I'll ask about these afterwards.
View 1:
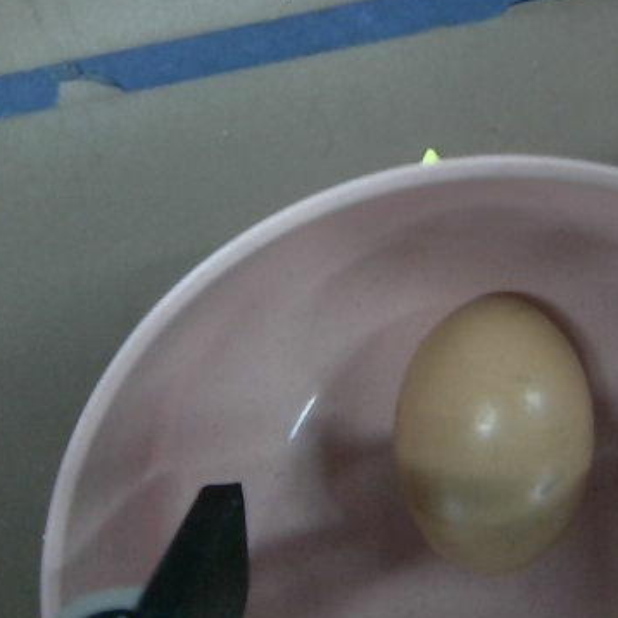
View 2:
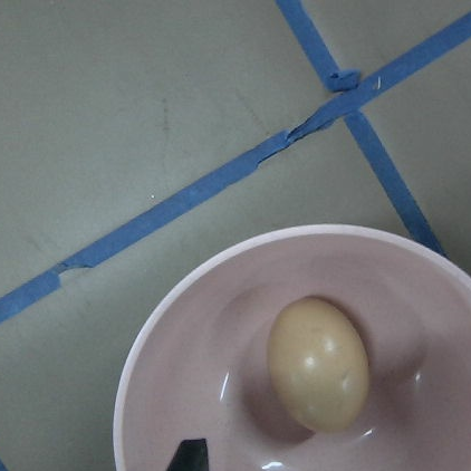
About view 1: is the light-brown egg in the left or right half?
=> right
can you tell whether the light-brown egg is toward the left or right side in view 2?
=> right
